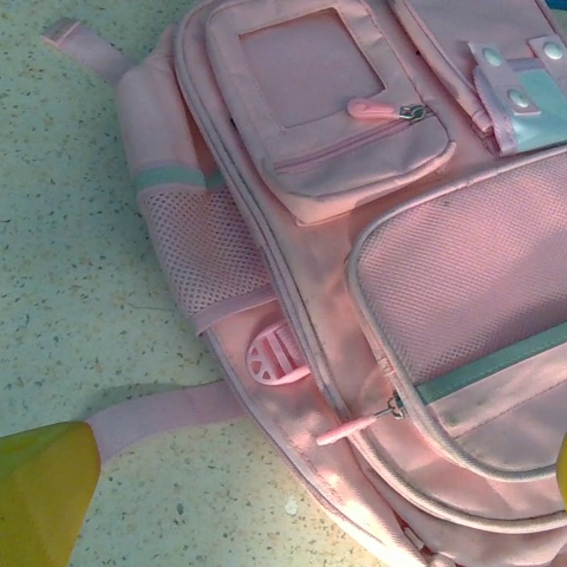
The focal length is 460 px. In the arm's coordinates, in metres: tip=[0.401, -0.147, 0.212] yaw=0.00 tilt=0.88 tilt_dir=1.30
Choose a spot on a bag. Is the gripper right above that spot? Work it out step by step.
Bag: pixel (427, 242)
Going straight down, the gripper lands at: (222, 456)
Offset right in the picture ≈ 0.084 m
Offset up in the picture ≈ 0.103 m
Picture right, in the arm's axes = (cos(yaw), sin(yaw)) = (cos(0.00), sin(0.00)) = (1.000, 0.000)
Picture up, in the arm's axes = (-sin(yaw), cos(yaw)) = (0.000, 1.000)
Move = offset right × picture right + offset up × picture up = 0.084 × (1.000, 0.000) + 0.103 × (0.000, 1.000) = (0.084, 0.103) m
Target = tip + move = (0.401, -0.147) + (0.084, 0.103) = (0.485, -0.044) m
Distance to move = √(0.084² + 0.103²) = 0.133 m
Lined up (within 0.02 m)? 0.133 ≥ 0.02, so no
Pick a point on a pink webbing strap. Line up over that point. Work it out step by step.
Pink webbing strap: pixel (66, 36)
Going straight down, the gripper lands at: (222, 456)
Offset right in the picture ≈ -0.135 m
Offset up in the picture ≈ 0.280 m
Picture right, in the arm's axes = (cos(yaw), sin(yaw)) = (cos(0.00), sin(0.00)) = (1.000, 0.000)
Picture up, in the arm's axes = (-sin(yaw), cos(yaw)) = (0.000, 1.000)
Move = offset right × picture right + offset up × picture up = -0.135 × (1.000, 0.000) + 0.280 × (0.000, 1.000) = (-0.135, 0.280) m
Target = tip + move = (0.401, -0.147) + (-0.135, 0.280) = (0.266, 0.133) m
Distance to move = √((-0.135)² + 0.280²) = 0.311 m
Lined up before moving (within 0.02 m)? 0.311 ≥ 0.02, so no
